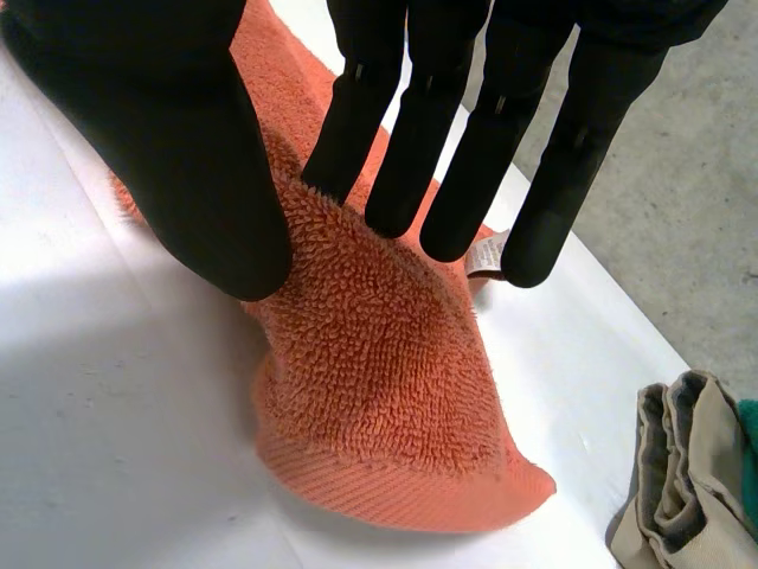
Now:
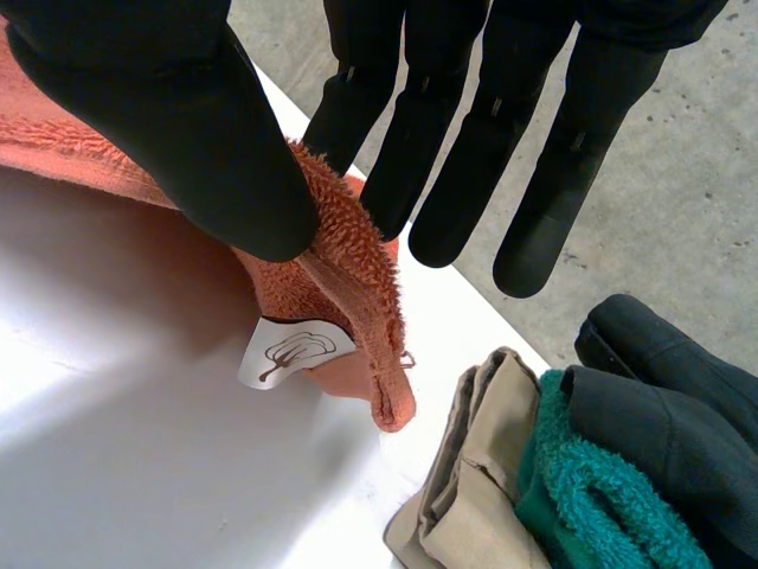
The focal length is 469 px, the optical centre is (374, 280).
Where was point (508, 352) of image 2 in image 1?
[709, 377]
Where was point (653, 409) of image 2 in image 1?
out of view
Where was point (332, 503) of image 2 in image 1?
[560, 501]
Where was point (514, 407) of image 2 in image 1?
[722, 434]
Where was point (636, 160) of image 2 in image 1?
out of view
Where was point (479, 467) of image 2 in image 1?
[713, 493]
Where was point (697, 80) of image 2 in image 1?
out of view
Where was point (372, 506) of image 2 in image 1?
[591, 511]
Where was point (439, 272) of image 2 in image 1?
[601, 279]
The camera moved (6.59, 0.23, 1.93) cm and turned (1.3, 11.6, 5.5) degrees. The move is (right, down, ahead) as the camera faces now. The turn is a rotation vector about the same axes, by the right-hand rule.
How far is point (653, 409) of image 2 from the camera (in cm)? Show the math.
Same point in image 1: out of view, so can't triangulate
Depth ≈ 17.4 cm
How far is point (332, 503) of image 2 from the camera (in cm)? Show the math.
Same point in image 1: (560, 501)
Lens distortion: small
With the camera's turn undone = (560, 501) rotated by (-1.3, -11.6, -5.5) degrees = (478, 487)
Parallax in x = 478 − 332 = 146 px
Pixels from centre = 478 − 374 = 104 px
Depth = (focal length × move right − pixels from centre × move ahead) ÷ parallax = (469 × 6.59 − 104 × 1.93) ÷ 146 = (3090.71 − 200.72) ÷ 146 = 2889.99 ÷ 146 = 19.8 cm
